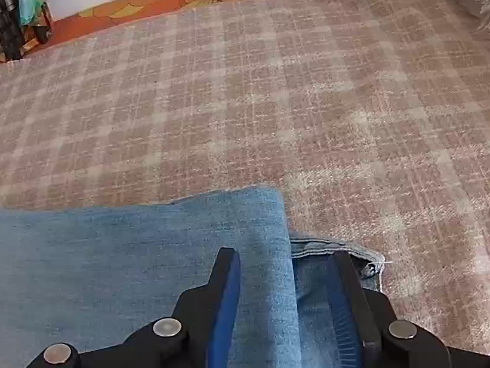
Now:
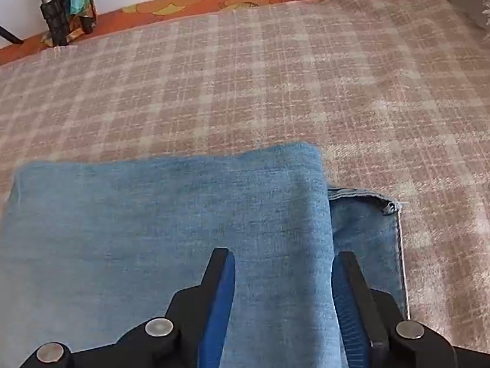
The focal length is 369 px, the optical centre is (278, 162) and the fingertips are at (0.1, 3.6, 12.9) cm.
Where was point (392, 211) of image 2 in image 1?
[372, 273]
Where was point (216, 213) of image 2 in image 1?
[157, 280]
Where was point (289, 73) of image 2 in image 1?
[253, 81]
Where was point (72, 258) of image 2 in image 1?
[22, 312]
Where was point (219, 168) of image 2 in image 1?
[158, 225]
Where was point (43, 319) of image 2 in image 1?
out of view
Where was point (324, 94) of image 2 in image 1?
[294, 106]
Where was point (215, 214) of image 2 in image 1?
[157, 282]
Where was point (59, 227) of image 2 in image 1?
[7, 278]
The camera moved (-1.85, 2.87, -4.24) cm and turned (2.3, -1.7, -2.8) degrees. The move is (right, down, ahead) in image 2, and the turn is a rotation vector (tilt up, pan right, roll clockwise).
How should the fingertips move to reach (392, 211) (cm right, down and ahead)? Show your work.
In image 1: (372, 273)
Lens distortion: small
With the camera's turn undone = (372, 273) rotated by (-2.3, 1.7, 2.8) degrees = (379, 295)
Shift in y = 295 - 211 = 84 px
Pixels from centre = 295 - 162 = 133 px
Depth = (focal length · move down - pixels from centre · move ahead) / shift = (369 · 2.87 - 133 · (-4.24)) / 84 = (1059.03 - (-563.92)) / 84 = 1622.95 / 84 = 19.3 cm
Right of the camera ≈ 6.2 cm
Down from the camera ≈ 2.6 cm
From the fingertips = (right, down, depth) - fingertips = (6.2, 2.6, 19.3) - (0.1, 3.6, 12.9) = (6.1, -1.0, 6.4) cm
Between the fingers? no
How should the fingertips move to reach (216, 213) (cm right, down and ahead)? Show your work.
In image 1: (157, 280)
Lens distortion: too large to triangulate
Estimated depth ≈ 19.2 cm
Right of the camera = (x - centre x) · depth / focal length = (216 - 278) · 19.2 / 369 = -3.2 cm
Down from the camera = (y - centre y) · depth / focal length = (213 - 162) · 19.2 / 369 = 2.7 cm
From the fingertips = (right, down, depth) - fingertips = (-3.2, 2.7, 19.2) - (0.1, 3.6, 12.9) = (-3.3, -0.9, 6.3) cm
Between the fingers? no
